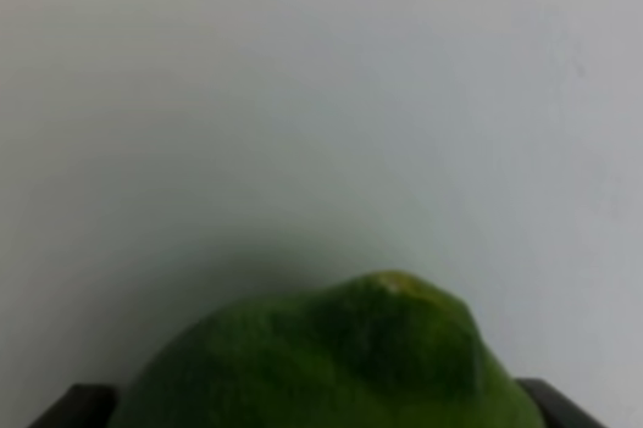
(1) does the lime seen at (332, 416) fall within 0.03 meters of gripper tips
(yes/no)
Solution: no
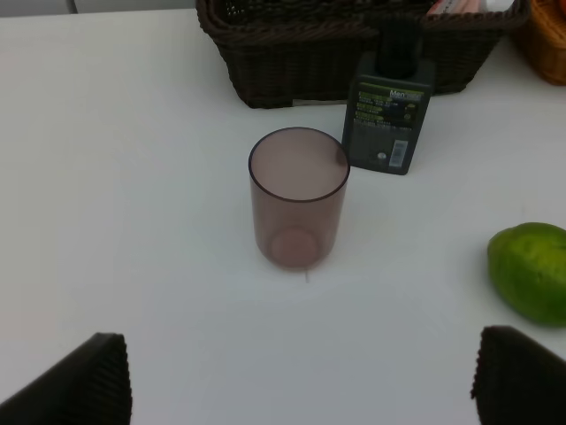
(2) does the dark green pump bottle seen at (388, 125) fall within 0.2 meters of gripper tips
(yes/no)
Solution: no
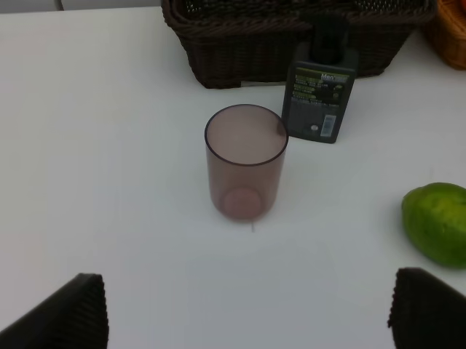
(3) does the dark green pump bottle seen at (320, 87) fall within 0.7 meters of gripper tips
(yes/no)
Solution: yes
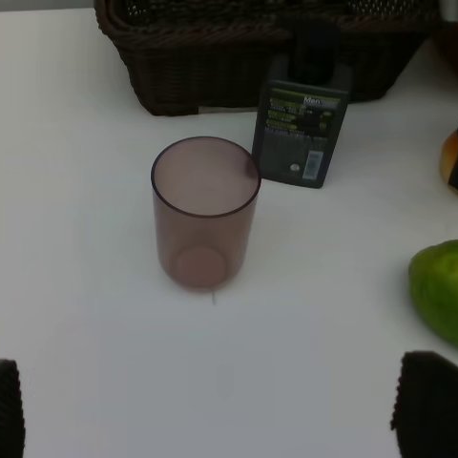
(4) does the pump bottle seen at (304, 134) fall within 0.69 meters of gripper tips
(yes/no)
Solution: yes
